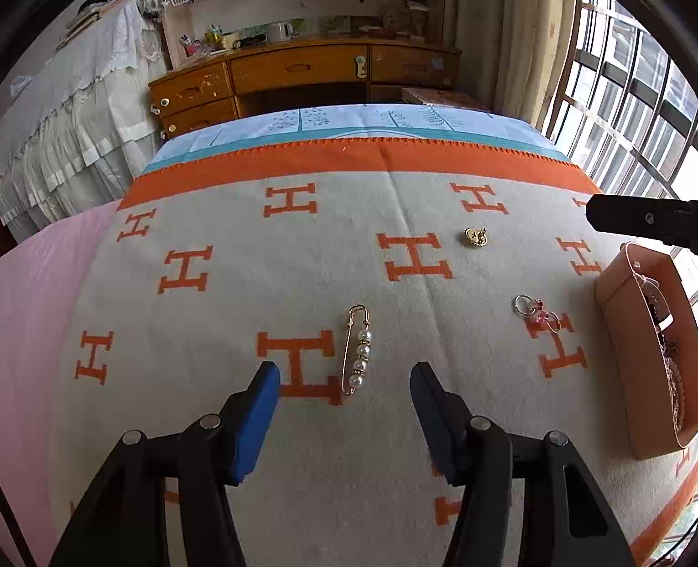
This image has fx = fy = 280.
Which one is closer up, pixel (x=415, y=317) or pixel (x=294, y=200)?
pixel (x=415, y=317)

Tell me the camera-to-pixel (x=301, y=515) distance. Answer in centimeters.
10.2 cm

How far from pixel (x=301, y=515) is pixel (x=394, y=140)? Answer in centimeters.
35.2 cm

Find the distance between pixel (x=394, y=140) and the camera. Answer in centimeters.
29.7 cm

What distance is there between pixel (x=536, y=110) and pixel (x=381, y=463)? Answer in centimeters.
80.4 cm

